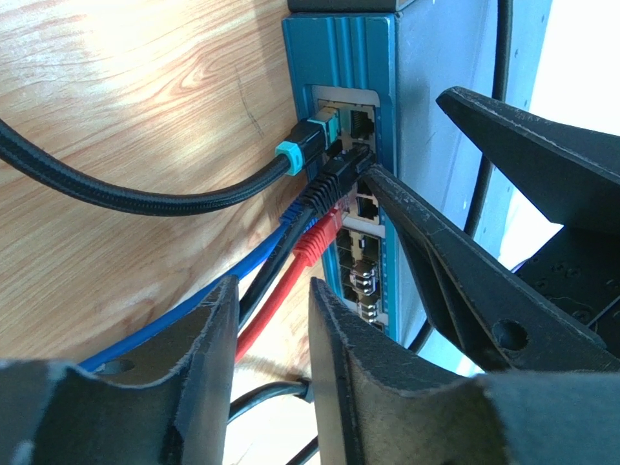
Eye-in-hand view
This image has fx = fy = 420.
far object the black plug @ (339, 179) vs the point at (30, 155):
The black plug @ (339, 179).
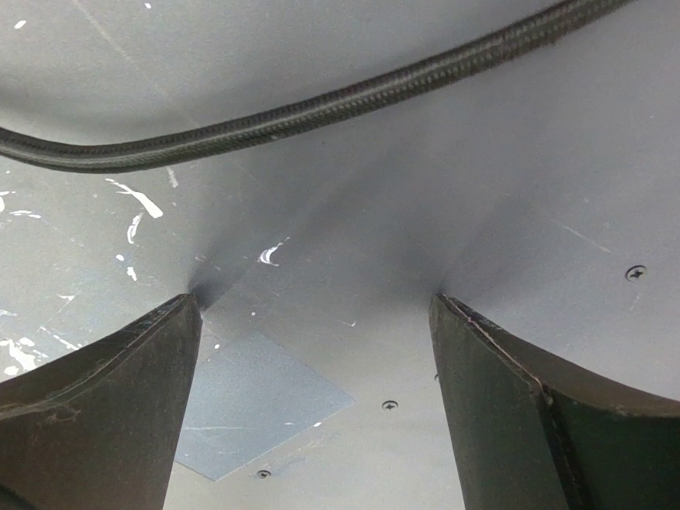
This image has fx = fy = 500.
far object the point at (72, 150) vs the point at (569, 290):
The point at (569, 290).
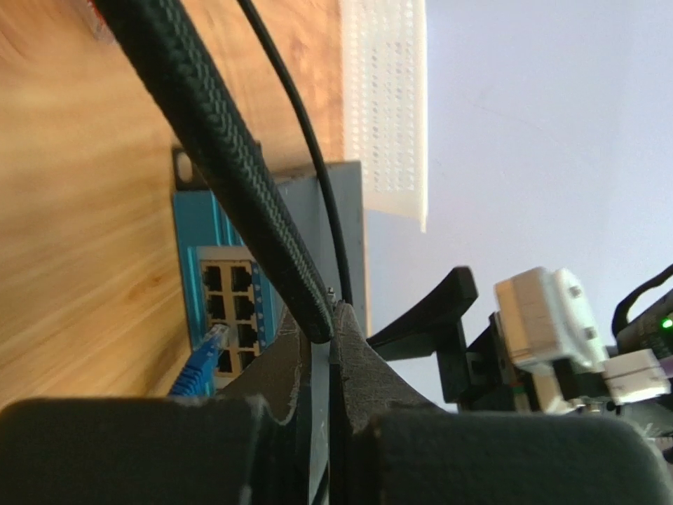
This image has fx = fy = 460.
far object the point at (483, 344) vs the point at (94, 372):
The point at (483, 344).
